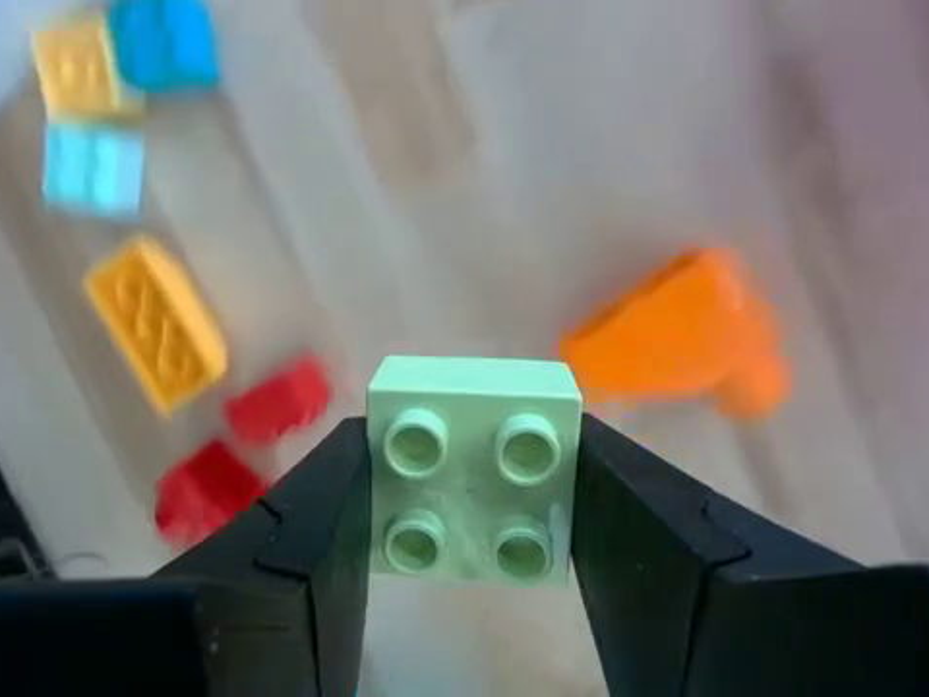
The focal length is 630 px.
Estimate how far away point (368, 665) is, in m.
0.286
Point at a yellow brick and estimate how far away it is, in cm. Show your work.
Location: (138, 287)
Opposite edges: (117, 252), (201, 392)
Size in the image = √((201 − 117)² + (392 − 252)²) = 163 px
Physical size ≈ 6.5 cm
Depth = focal length × physical size ÷ size in the image = 630 × 6.5 ÷ 163 = 25.1 cm
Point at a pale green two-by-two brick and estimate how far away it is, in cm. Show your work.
Location: (490, 510)
Opposite edges: (465, 577), (477, 358)
Size in the image = √((477 − 465)² + (577 − 358)²) = 219 px
Physical size ≈ 3.5 cm
Depth = focal length × physical size ÷ size in the image = 630 × 3.5 ÷ 219 = 10.1 cm
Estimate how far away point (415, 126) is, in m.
0.241
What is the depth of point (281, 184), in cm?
25.5
